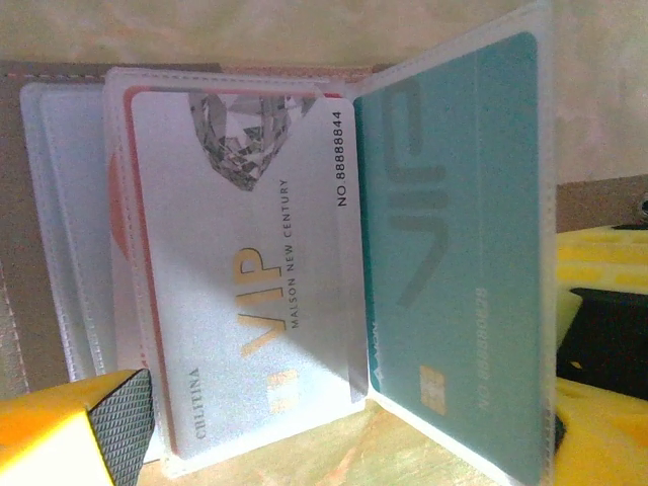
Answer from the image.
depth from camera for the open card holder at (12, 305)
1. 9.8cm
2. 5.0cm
1
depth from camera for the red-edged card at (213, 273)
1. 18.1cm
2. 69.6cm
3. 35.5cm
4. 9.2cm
4
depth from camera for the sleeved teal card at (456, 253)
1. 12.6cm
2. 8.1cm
2
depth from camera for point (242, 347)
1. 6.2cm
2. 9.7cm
2
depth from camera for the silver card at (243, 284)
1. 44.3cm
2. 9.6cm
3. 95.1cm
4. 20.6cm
2
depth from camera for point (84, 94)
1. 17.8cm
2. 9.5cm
2
